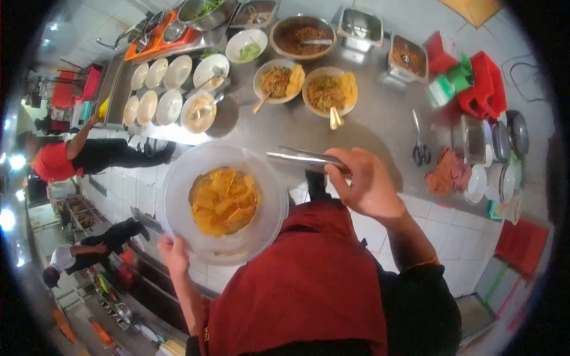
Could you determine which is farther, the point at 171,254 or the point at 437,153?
the point at 437,153

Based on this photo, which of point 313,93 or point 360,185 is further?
point 313,93

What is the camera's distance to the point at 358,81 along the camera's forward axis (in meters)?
0.525

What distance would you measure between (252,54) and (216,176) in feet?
1.549

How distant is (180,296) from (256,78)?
665 millimetres

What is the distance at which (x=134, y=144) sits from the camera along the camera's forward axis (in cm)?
173.7

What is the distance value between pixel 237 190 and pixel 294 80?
392mm

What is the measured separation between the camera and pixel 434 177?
1.640ft

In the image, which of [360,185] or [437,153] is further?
[437,153]

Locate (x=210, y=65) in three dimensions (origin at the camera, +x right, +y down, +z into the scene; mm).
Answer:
(-275, -445, 576)

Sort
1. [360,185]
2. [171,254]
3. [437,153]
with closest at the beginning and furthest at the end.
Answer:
1. [360,185]
2. [171,254]
3. [437,153]

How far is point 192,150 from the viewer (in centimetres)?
51.8

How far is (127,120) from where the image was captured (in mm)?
696

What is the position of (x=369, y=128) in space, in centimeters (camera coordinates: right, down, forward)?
(29.8, -17.1, 55.4)

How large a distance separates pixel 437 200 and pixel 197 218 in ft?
2.791

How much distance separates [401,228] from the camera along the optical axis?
0.244m

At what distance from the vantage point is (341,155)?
27.1cm

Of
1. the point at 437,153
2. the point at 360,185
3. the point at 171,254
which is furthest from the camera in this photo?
the point at 437,153

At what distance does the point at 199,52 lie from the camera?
59.6 cm

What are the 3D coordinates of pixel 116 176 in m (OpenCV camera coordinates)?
(-2.452, -0.041, 1.894)

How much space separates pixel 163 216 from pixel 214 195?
249 mm

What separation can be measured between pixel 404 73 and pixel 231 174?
2.355ft

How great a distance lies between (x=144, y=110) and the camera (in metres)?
0.655
